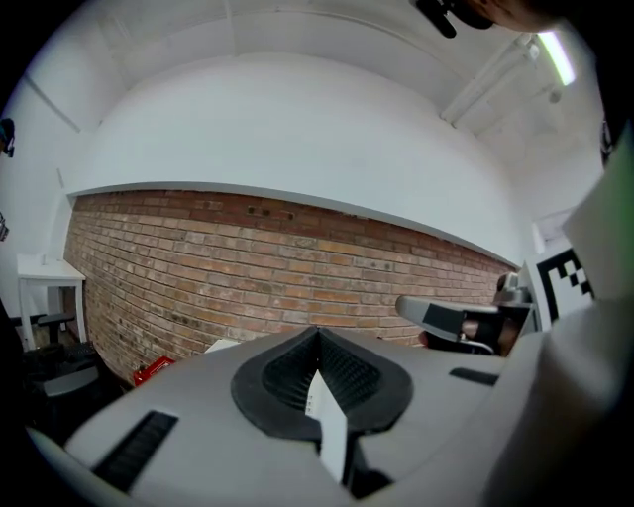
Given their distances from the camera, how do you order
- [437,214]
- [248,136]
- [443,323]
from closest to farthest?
1. [443,323]
2. [248,136]
3. [437,214]

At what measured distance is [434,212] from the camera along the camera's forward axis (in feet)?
2.302

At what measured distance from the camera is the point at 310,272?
69.5 cm

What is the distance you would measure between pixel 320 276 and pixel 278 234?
283mm

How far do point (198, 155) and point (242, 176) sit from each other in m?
0.290

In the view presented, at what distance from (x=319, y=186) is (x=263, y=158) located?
0.284 metres

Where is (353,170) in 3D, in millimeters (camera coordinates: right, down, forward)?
(170, -388, 637)

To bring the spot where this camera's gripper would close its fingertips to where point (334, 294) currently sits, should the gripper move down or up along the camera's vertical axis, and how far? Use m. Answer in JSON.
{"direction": "down", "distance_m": 0.143}

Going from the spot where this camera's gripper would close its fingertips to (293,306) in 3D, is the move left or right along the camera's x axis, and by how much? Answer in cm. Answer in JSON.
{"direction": "left", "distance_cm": 11.4}

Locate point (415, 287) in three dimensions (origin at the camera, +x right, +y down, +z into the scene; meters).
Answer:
(0.586, 0.203, 0.784)

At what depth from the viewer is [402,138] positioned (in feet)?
2.417

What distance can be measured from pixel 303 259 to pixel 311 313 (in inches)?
10.01

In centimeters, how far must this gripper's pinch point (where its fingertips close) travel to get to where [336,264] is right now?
61.6

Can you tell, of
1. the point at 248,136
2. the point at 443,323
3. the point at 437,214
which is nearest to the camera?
the point at 443,323

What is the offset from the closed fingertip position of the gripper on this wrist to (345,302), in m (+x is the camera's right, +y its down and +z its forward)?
(0.131, 0.186, 0.593)

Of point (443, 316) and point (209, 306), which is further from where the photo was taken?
point (209, 306)

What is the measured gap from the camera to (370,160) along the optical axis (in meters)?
0.663

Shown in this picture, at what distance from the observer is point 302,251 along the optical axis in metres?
0.702

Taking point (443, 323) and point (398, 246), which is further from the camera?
point (398, 246)

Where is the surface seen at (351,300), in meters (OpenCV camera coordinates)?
(0.169, 0.232, 0.709)

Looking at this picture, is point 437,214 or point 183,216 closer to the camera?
point 183,216

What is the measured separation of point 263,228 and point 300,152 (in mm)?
399

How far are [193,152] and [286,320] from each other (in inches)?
36.84

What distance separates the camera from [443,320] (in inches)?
3.95

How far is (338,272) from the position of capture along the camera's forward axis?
2.350 feet

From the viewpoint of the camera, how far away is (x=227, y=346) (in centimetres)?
53.9

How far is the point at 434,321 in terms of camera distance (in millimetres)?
108
